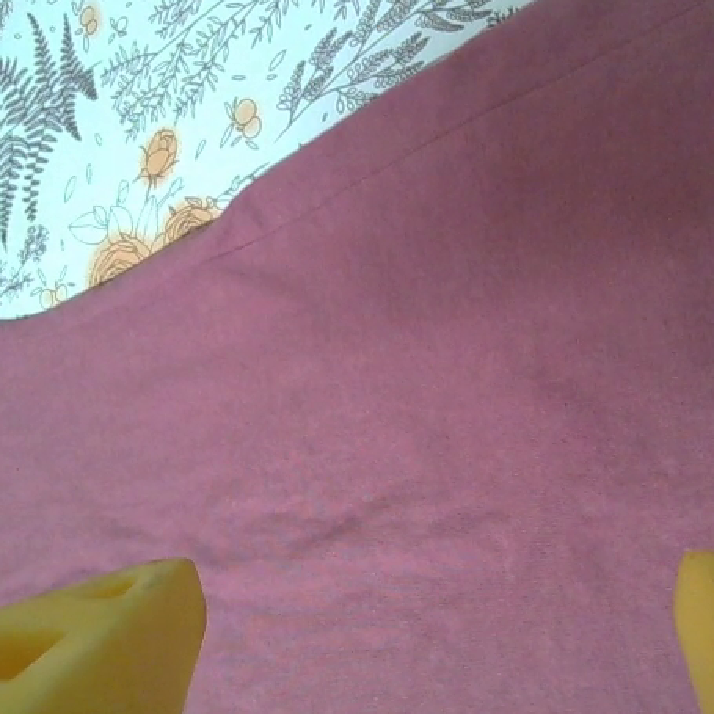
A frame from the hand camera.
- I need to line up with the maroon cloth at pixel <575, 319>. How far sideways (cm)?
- Maybe 4.0 cm right.
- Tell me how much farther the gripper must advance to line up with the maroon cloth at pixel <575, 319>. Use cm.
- 9.0 cm in the pointing direction.
